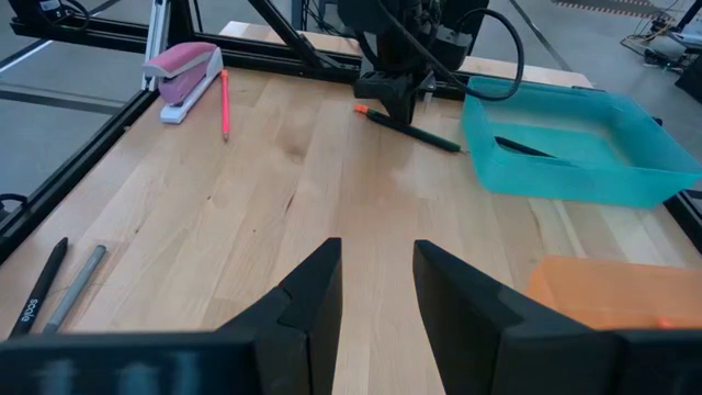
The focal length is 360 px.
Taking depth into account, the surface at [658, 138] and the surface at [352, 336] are 492 millimeters apart.
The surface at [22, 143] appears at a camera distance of 1696 millimeters.
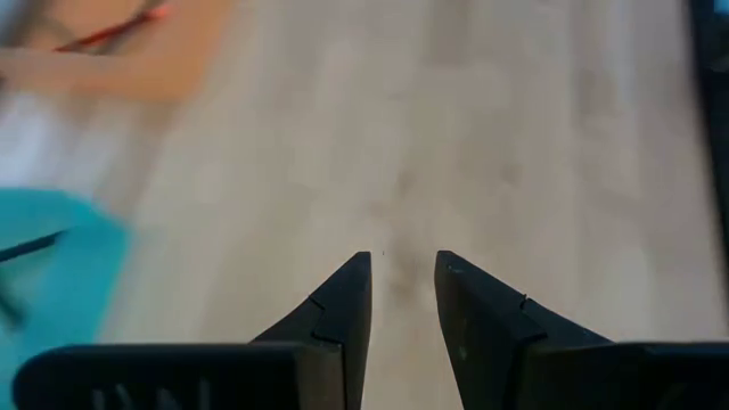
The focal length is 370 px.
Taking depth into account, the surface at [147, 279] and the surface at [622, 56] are 463 millimeters apart.
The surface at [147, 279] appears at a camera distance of 314 millimeters.
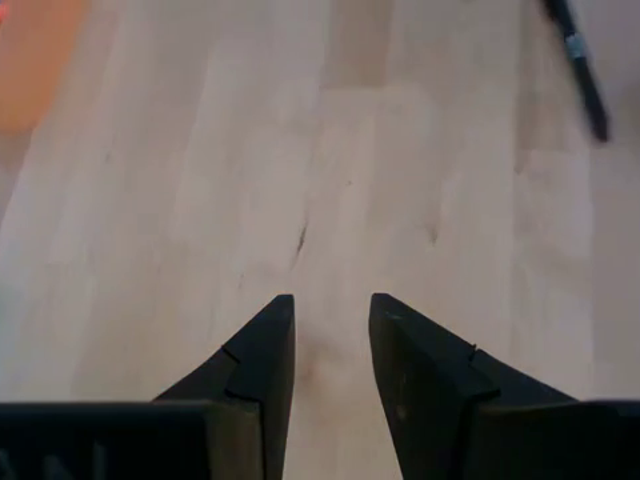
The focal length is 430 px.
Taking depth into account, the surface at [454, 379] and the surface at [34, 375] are 324 millimeters apart.
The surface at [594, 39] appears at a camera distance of 326 millimeters.
